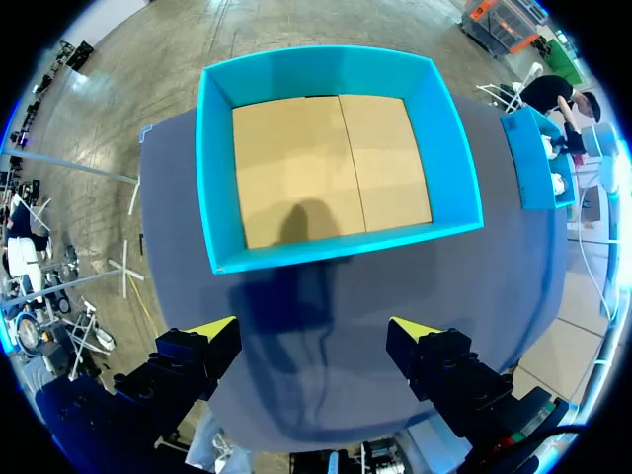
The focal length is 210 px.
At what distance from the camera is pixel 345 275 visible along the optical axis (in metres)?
0.370

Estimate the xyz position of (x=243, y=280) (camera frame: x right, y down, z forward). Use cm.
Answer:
(-12.8, 7.1, 35.9)

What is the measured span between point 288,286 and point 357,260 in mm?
132

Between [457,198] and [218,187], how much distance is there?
365mm

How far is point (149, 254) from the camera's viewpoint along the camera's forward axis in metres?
0.344

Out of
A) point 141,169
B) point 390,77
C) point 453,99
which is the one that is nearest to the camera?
point 390,77

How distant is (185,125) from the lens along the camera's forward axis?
12.88 inches

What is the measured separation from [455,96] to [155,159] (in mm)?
754

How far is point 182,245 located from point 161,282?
0.105 m

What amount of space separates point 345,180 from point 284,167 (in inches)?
4.25

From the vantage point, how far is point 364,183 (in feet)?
1.171

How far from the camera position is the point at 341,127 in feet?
1.137

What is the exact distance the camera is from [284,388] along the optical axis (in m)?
0.382

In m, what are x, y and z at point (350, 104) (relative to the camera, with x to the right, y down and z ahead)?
(0.070, -0.270, 0.343)

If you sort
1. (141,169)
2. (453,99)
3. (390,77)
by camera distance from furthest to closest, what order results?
(453,99)
(141,169)
(390,77)

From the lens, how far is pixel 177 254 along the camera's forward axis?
1.137 ft

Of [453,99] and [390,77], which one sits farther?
[453,99]

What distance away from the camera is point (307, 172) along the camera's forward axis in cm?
35.0

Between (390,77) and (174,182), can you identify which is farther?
(174,182)

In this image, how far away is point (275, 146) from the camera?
34.1cm

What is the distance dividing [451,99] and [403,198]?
0.211 m

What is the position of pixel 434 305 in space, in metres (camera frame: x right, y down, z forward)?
(0.261, 0.140, 0.388)
